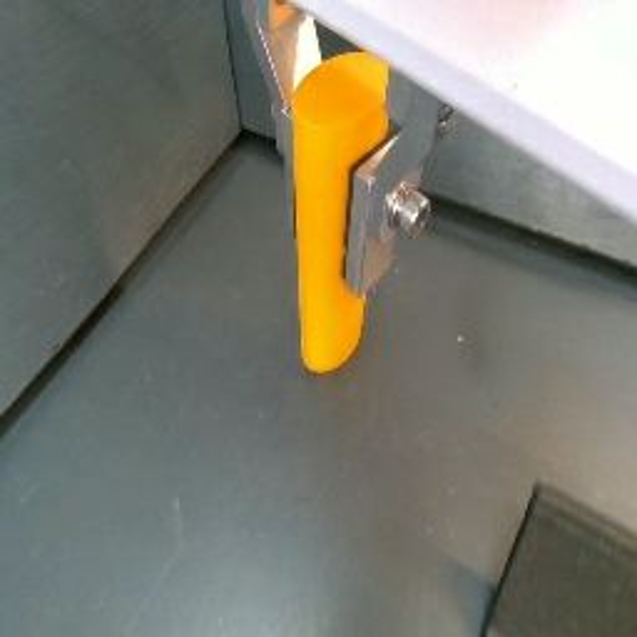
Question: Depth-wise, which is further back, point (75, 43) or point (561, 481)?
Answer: point (75, 43)

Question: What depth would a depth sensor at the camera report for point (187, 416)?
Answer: 17.9 centimeters

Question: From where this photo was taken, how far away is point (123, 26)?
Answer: 22.5 centimeters

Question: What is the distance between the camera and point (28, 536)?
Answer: 15.8 centimeters

